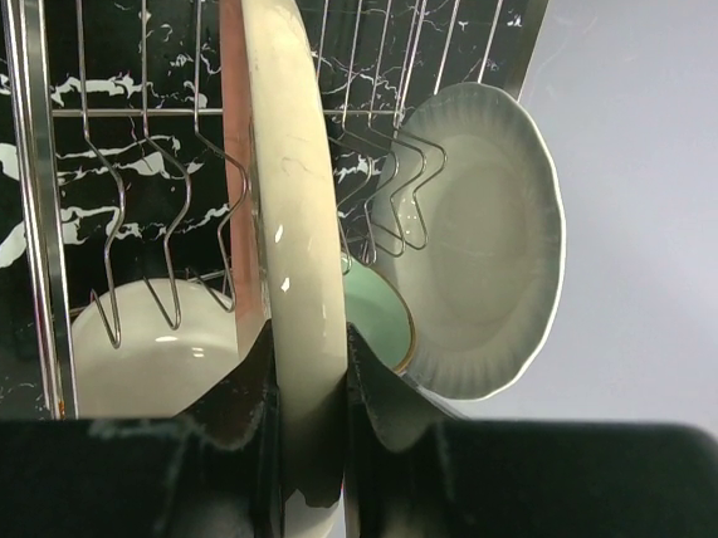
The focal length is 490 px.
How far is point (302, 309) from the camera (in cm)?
9.2
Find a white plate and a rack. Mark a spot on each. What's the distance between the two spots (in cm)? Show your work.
White plate: pixel (482, 289), depth ≈ 32.0 cm
Rack: pixel (372, 138), depth ≈ 43.0 cm
Offset across the image ≈ 13.9 cm
Depth offset = 43.0 - 32.0 = 11.0 cm
Total distance = √(offset across the image² + depth offset²) = √(13.9² + 11.0²) = 17.7 cm
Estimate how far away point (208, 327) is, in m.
0.293
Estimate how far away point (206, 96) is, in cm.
30.0
